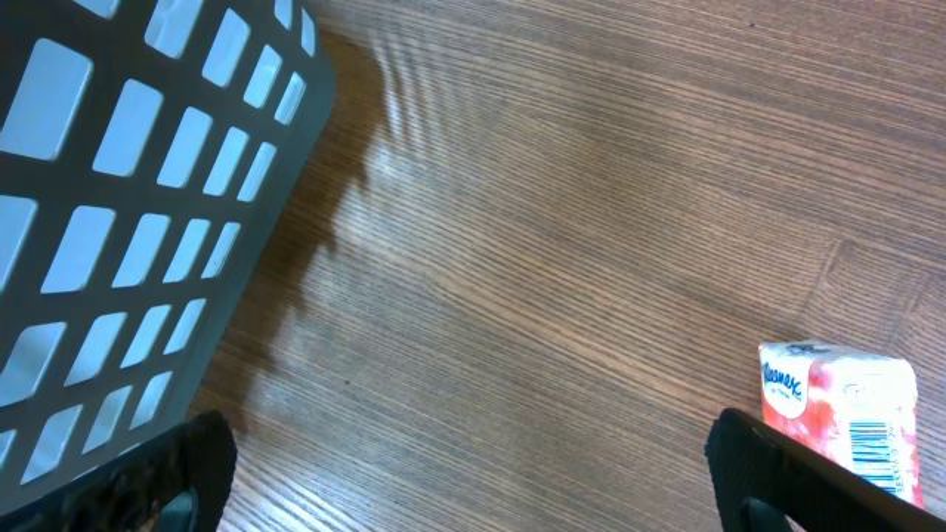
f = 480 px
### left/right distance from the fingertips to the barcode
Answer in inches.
right: 5.3

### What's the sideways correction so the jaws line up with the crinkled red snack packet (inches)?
right: 4.9

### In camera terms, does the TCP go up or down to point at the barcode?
down

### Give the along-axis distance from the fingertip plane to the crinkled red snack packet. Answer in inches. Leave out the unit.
2.2

